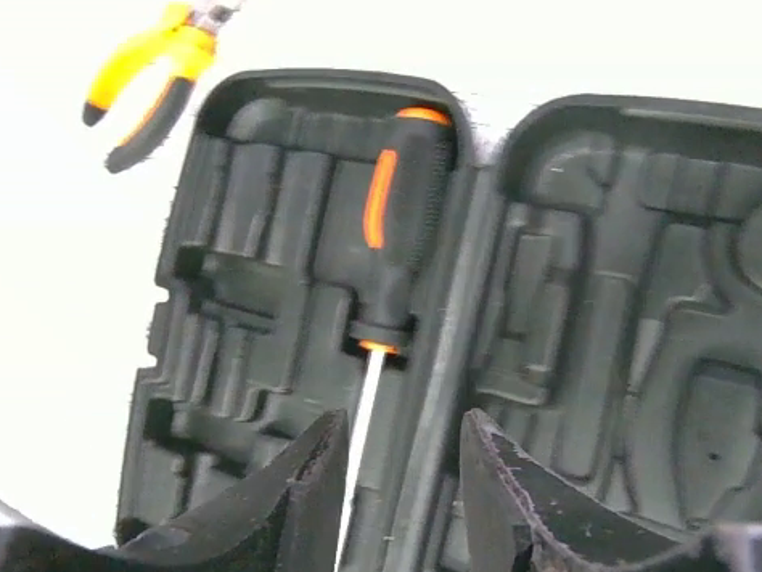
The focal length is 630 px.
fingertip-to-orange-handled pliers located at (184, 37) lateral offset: left 11.3 cm
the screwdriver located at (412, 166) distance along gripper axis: 12.9 cm
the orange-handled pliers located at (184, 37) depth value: 31.7 cm
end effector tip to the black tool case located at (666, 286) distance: 13.2 cm
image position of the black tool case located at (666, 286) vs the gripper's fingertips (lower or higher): higher
